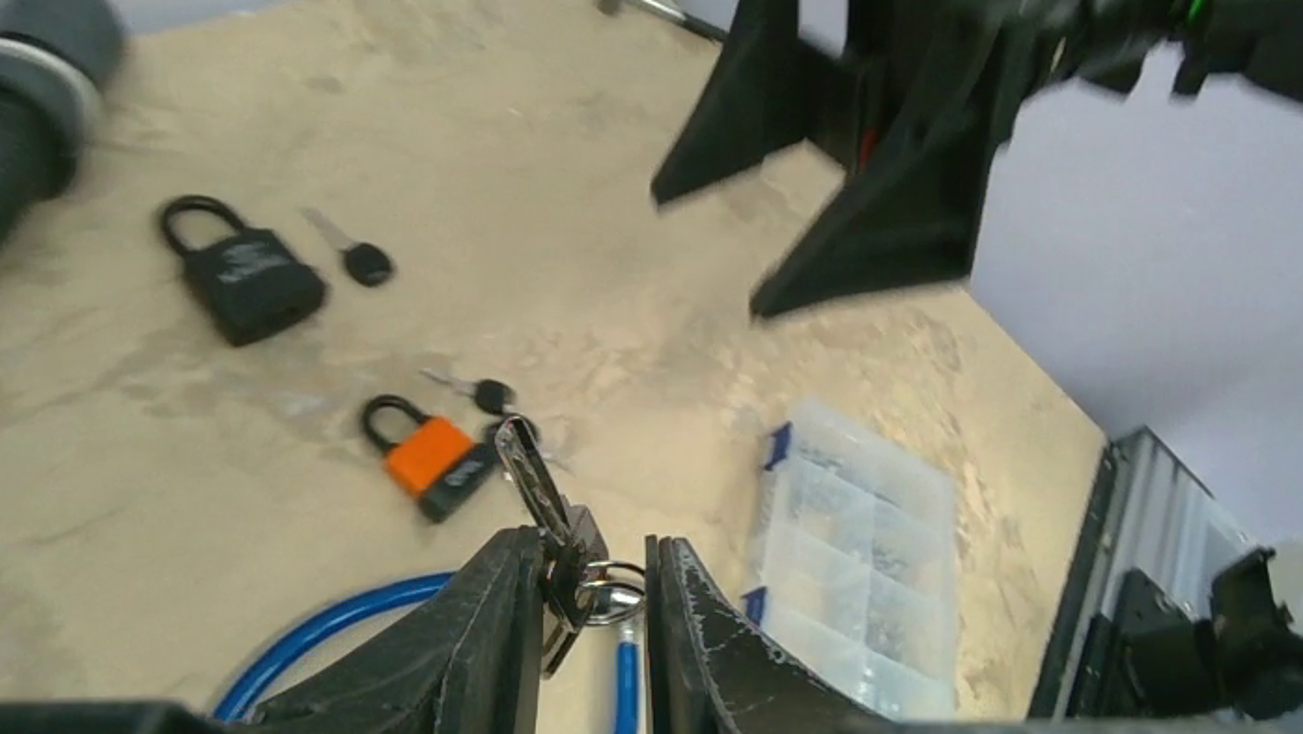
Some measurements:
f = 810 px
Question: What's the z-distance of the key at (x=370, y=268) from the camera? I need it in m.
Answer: ~0.463 meters

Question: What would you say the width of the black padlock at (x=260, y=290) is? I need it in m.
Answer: ~0.051 meters

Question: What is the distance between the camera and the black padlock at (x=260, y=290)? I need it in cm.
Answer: ~40.0 centimeters

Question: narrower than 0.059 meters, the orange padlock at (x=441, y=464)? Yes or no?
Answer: yes

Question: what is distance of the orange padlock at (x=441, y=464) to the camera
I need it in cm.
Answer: ~40.8 centimeters

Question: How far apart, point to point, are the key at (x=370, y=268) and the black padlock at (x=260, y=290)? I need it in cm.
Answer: ~7.6 centimeters

